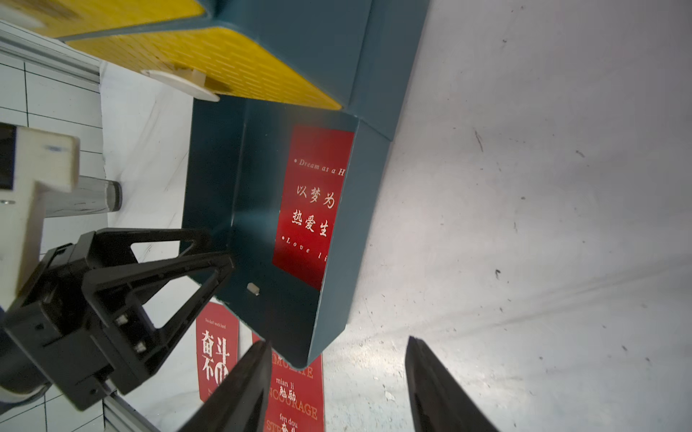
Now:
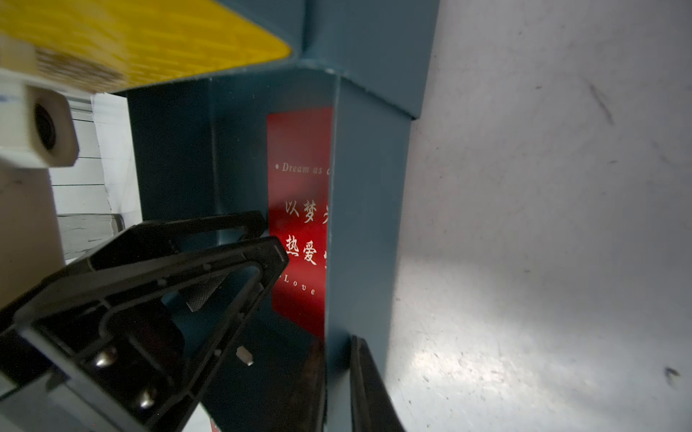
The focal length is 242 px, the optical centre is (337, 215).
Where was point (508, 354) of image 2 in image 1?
[430, 272]
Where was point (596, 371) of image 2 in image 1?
[469, 275]
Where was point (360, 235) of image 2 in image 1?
[357, 191]
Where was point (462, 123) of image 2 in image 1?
[417, 141]
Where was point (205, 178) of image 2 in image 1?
[233, 155]
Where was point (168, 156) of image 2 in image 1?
[211, 134]
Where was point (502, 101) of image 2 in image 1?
[437, 132]
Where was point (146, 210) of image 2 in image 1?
[189, 172]
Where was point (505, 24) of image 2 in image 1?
[441, 93]
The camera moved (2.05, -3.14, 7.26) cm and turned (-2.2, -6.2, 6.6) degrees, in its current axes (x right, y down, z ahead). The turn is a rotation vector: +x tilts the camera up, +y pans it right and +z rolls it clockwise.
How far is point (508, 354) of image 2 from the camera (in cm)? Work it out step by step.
In image 1: (430, 272)
Lens distortion: small, but non-square pixels can throw off triangulation
Depth by eye ~ 10.3 cm
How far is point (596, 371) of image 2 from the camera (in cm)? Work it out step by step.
In image 1: (469, 275)
Lens distortion: small, but non-square pixels can throw off triangulation
Depth by eye ~ 8.7 cm
